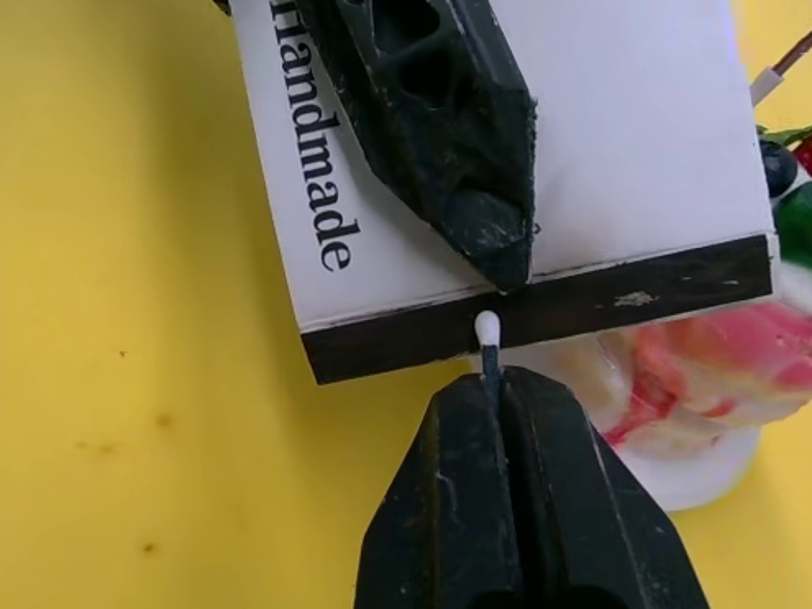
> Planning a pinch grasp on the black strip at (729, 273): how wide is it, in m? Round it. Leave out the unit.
0.01
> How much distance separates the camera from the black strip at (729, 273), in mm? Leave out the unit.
108
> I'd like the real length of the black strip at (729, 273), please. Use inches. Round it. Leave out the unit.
3
